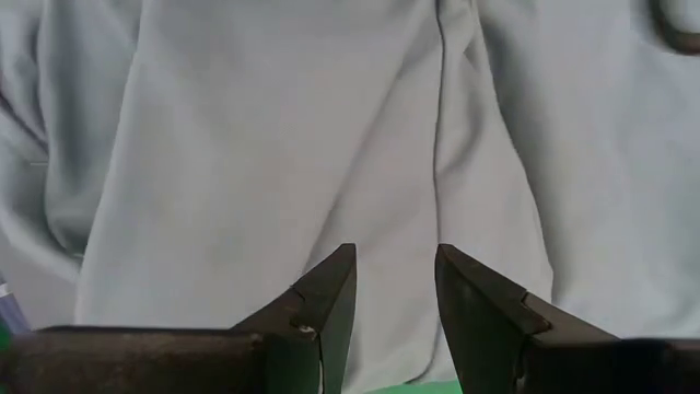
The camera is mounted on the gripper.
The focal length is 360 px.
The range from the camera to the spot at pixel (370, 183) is 19.3 centimeters.
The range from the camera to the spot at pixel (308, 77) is 18.6 centimeters.
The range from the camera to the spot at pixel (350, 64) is 19.2 centimeters.
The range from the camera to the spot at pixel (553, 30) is 25.4 centimeters.
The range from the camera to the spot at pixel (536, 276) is 21.1 centimeters.
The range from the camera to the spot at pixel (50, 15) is 17.0 centimeters.
